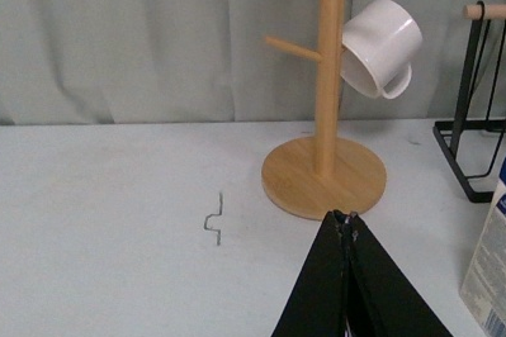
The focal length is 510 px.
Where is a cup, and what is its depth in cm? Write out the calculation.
Location: (383, 37)
Edges: (364, 94), (393, 1)
Size in the image = sqrt((393 - 364)^2 + (94 - 1)^2) = 97 px
Real size ≈ 8.9 cm
Distance = focal length * real size / size in the image = 510 * 8.9 / 97 = 46.8 cm
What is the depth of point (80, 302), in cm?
39.2
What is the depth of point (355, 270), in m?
0.080
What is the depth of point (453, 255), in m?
0.432
